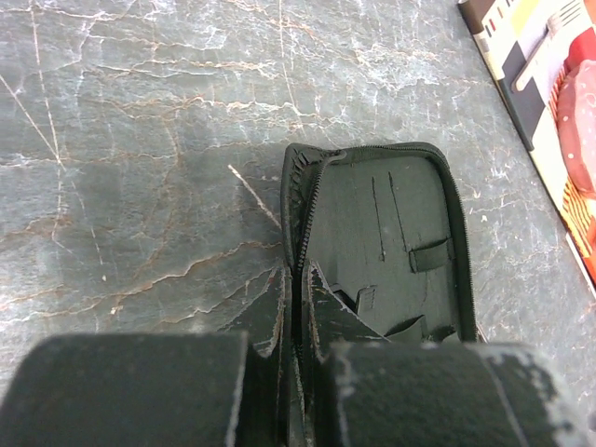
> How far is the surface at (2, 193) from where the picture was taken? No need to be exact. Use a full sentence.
Looking through the camera, the surface at (2, 193) is about 135 mm away.
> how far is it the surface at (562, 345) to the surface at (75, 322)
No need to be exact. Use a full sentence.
The 3D distance between the surface at (562, 345) and the surface at (75, 322) comes to 496 mm.
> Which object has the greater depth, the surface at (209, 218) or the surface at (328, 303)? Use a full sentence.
Between the surface at (328, 303) and the surface at (209, 218), the one that lies farther from the camera is the surface at (209, 218).
